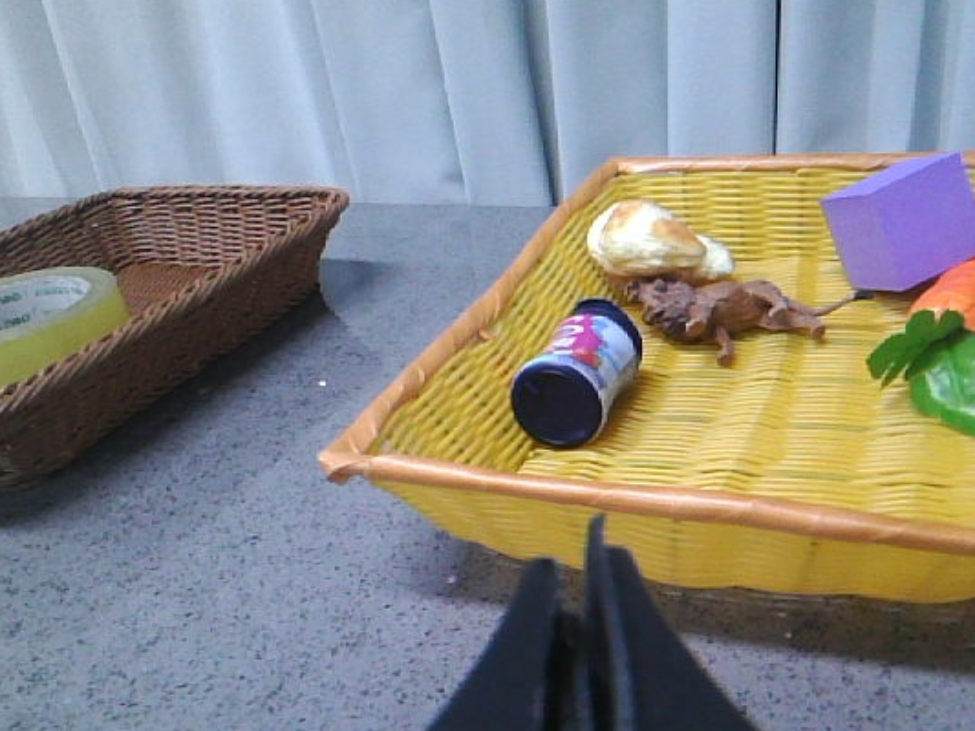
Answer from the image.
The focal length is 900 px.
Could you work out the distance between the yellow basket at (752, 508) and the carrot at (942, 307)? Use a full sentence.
A string stretched from the yellow basket at (752, 508) to the carrot at (942, 307) would measure 21.7 centimetres.
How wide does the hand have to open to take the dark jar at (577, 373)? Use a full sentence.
The estimated width of the dark jar at (577, 373) is 4.4 centimetres.
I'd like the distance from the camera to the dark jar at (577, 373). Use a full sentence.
The range from the camera to the dark jar at (577, 373) is 41.8 centimetres.
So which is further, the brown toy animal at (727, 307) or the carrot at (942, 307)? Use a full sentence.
Of the brown toy animal at (727, 307) and the carrot at (942, 307), the one with the larger depth is the brown toy animal.
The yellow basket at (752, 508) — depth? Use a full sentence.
The distance between the lens and the yellow basket at (752, 508) is 28.8 centimetres.
